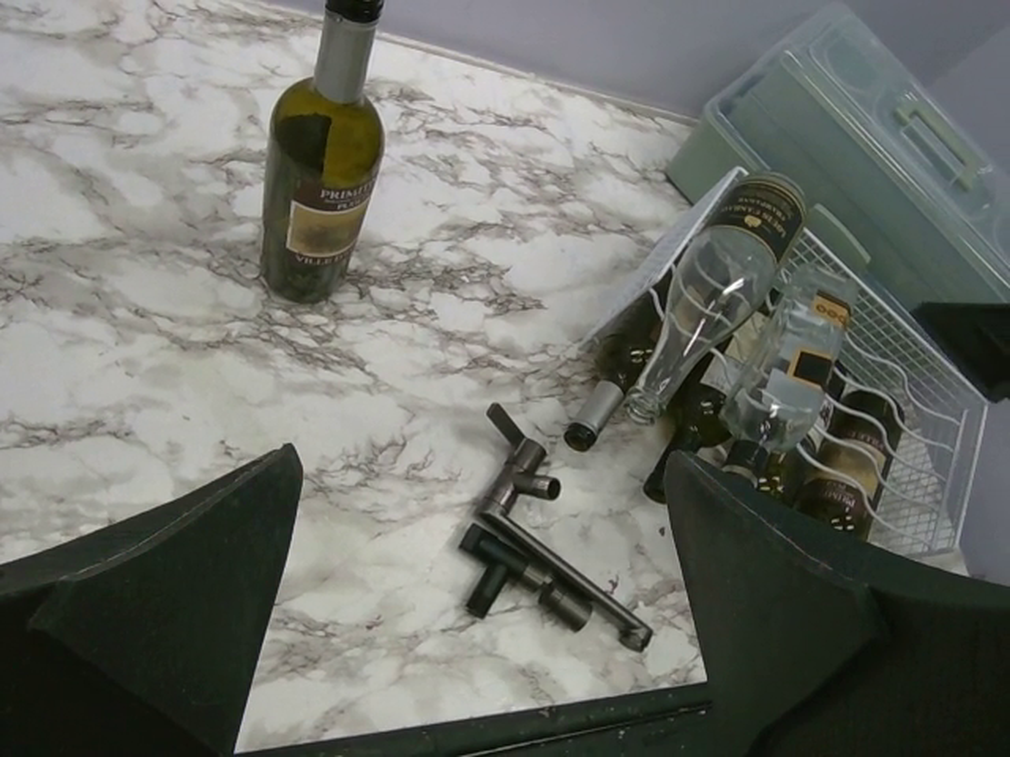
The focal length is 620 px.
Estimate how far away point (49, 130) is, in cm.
52.0
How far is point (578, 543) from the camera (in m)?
0.572
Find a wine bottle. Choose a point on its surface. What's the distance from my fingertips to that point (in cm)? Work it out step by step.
Where the fingertips would meet: at (482, 464), depth ≈ 14.9 cm
Wine bottle: at (327, 137), depth ≈ 38.8 cm
Ahead = object depth - fingertip depth = 38.8 - 14.9 = 23.9 cm
Right of the fingertips ≈ -10.9 cm
Down from the fingertips ≈ -17.6 cm
Total distance = sqrt(ahead^2 + right^2 + down^2) = sqrt(23.9^2 + (-10.9)^2 + (-17.6)^2) = 31.6 cm
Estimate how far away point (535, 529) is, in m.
0.561
